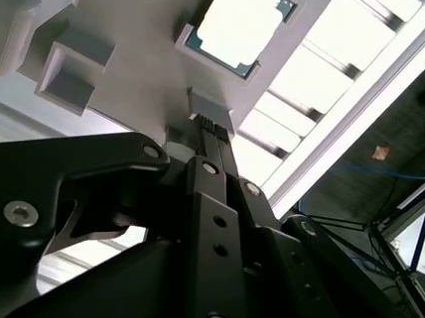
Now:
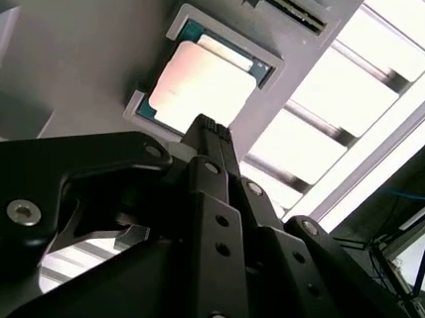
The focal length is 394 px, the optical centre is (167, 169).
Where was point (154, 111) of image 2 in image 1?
[200, 41]
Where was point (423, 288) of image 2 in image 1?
[420, 269]
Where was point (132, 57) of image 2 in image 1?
out of view
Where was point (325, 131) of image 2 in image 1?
[336, 67]
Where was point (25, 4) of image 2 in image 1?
out of view
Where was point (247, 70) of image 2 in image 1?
[275, 6]
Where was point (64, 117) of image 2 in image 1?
[125, 51]
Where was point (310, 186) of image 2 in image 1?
[322, 116]
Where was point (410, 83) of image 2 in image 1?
[404, 23]
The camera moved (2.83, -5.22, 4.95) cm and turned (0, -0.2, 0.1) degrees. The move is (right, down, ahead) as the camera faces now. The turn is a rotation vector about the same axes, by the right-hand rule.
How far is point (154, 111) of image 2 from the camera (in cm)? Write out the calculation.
Match in image 1: (200, 41)
Lens distortion: small
With the camera's turn undone = (200, 41) rotated by (0, 0.2, -0.1) degrees = (201, 41)
Parallax in y = 41 - 111 = -70 px
Pixels from centre = 41 - 169 = -128 px
Depth = (focal length * move down - pixels from centre * move ahead) / parallax = (394 * (-5.22) - (-128) * 4.95) / (-70) = (-2056.68 - (-633.6)) / (-70) = -1423.08 / (-70) = 20.3 cm
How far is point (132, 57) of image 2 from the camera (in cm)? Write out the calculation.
Match in image 1: out of view, so can't triangulate
Depth by eye ~ 20.0 cm
